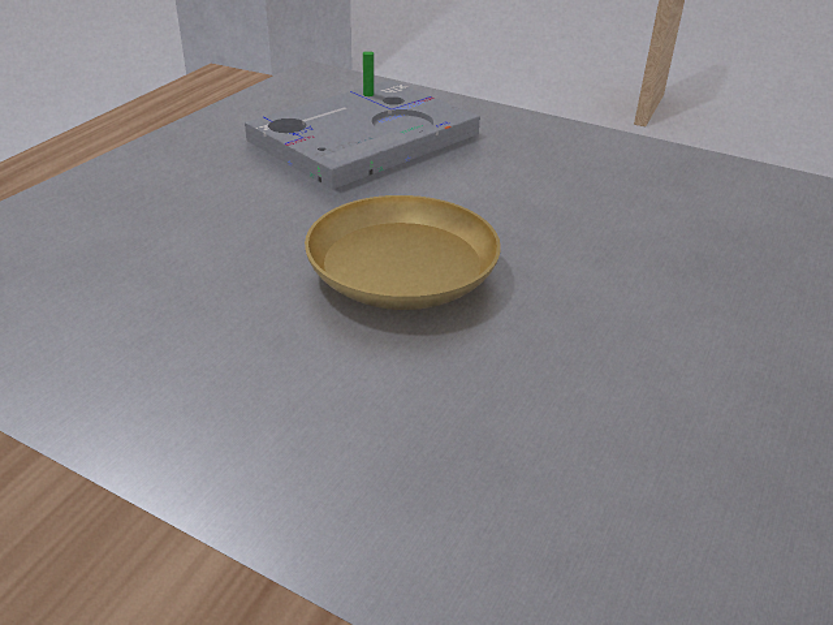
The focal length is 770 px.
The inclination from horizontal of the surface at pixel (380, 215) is 51 degrees.
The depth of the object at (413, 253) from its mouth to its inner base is 1 cm.
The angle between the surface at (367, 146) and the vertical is 90 degrees.
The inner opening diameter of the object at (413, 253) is 9 cm.
